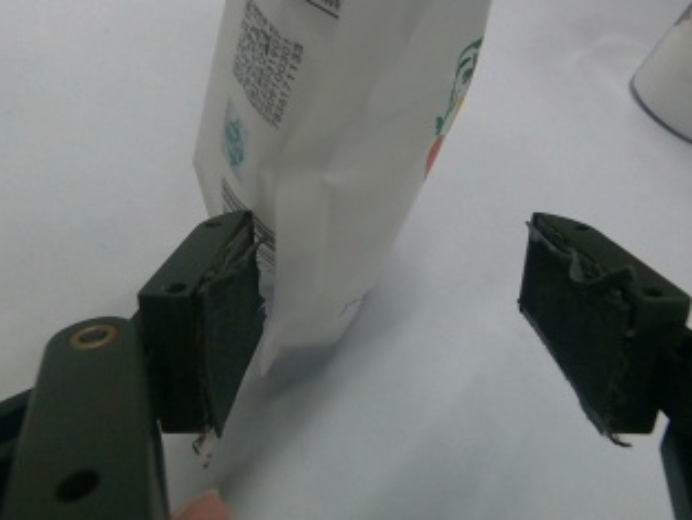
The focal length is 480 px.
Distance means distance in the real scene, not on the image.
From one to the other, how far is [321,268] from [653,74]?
28.5cm

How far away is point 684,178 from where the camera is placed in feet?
0.805

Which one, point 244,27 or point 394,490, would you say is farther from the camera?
point 394,490

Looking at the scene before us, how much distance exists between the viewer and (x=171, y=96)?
0.184 metres

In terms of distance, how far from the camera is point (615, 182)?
22.6 cm

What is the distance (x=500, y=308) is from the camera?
161 millimetres

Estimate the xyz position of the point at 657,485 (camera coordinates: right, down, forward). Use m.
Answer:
(0.090, 0.065, 0.134)

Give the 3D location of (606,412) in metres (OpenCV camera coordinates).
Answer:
(0.044, 0.026, 0.079)

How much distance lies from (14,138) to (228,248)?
4.58 inches

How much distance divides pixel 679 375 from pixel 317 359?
8.6 centimetres

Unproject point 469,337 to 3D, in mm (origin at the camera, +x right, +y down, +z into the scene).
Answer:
(39, 24, 150)

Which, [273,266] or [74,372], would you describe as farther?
[273,266]

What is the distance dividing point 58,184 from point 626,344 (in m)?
0.155

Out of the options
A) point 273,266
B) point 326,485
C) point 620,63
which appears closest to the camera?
point 273,266

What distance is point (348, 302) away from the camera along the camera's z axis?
0.336ft

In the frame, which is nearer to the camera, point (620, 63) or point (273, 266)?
point (273, 266)

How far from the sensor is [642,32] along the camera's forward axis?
35.9cm

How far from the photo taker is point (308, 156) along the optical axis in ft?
0.248

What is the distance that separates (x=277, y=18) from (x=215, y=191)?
1.59 inches

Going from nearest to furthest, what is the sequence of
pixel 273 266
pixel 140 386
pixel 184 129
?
pixel 140 386 < pixel 273 266 < pixel 184 129

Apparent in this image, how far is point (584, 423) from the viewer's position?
0.141 metres

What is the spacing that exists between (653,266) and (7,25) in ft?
0.899

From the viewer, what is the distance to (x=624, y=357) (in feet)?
0.246
